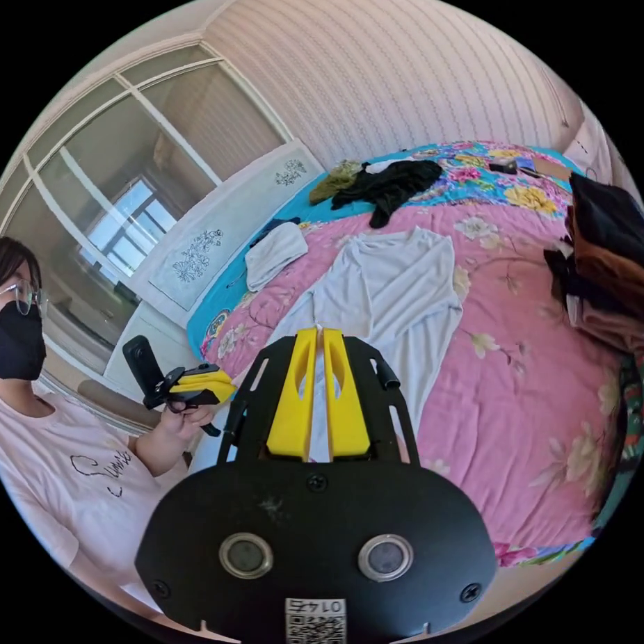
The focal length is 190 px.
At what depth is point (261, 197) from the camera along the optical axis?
124.4 cm

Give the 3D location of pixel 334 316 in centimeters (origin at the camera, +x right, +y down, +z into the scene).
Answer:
(3.0, -1.5, 48.8)

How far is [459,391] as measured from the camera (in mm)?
248

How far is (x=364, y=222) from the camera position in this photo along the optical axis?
67.5cm

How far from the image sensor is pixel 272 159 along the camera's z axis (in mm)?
1238

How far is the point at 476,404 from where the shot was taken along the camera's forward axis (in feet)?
0.732

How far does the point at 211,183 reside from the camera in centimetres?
108.6

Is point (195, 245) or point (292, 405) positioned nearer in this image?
point (292, 405)

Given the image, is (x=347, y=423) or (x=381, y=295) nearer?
(x=347, y=423)

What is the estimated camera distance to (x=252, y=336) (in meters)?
0.605

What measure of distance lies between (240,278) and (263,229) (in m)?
0.374

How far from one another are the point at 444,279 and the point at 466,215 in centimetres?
28.9

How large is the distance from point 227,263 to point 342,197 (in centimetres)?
82.4

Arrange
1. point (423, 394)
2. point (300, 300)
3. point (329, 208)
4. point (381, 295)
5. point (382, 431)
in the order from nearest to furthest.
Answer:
point (382, 431) < point (423, 394) < point (381, 295) < point (300, 300) < point (329, 208)

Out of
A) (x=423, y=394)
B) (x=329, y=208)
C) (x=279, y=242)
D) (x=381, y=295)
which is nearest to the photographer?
(x=423, y=394)

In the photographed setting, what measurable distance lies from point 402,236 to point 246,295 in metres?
0.654

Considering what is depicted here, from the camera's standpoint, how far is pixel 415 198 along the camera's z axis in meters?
0.626

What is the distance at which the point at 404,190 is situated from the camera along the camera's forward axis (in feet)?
2.145

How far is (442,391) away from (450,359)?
0.055 m

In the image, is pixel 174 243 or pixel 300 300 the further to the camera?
pixel 174 243

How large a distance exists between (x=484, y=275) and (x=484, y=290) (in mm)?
44

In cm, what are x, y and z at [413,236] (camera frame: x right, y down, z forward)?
(25.4, -23.8, 48.1)

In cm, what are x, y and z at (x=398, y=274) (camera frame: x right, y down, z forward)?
(19.2, -12.0, 46.0)
